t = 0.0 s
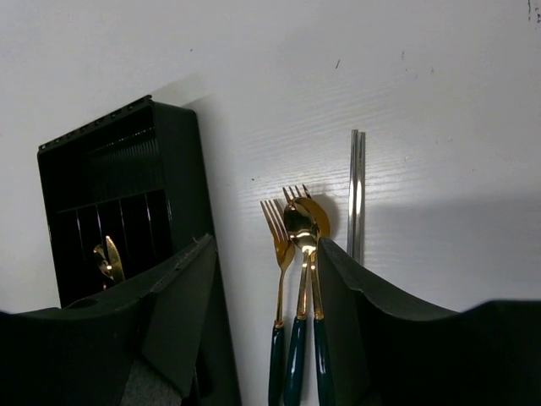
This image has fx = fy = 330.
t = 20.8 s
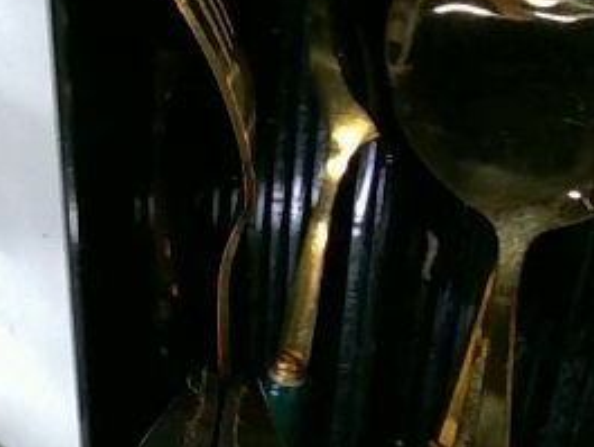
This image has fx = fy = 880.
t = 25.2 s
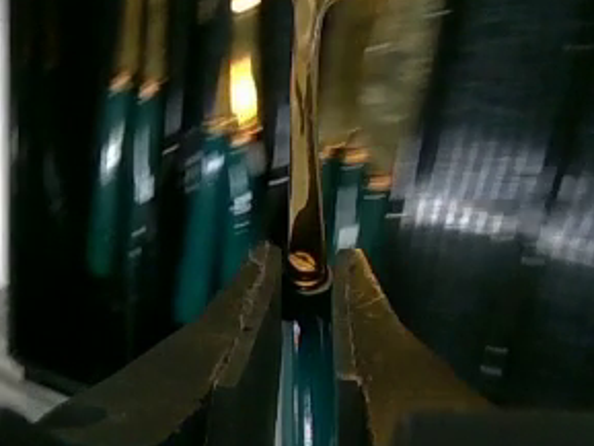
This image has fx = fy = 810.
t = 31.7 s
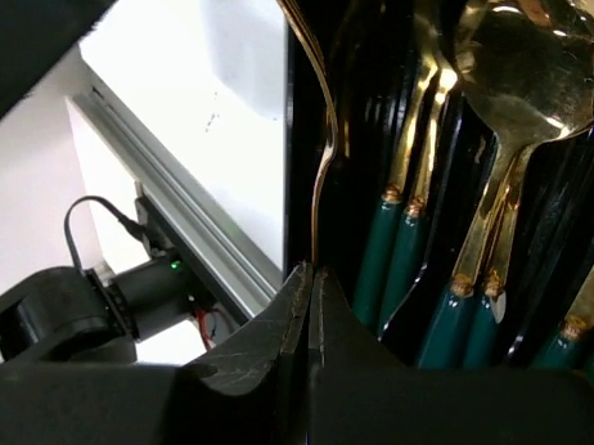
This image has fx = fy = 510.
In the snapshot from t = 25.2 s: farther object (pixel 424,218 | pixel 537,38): pixel 424,218
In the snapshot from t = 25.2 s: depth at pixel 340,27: 25 cm
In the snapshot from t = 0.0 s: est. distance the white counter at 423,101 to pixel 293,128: 10 cm
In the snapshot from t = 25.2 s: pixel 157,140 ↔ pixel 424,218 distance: 10 cm
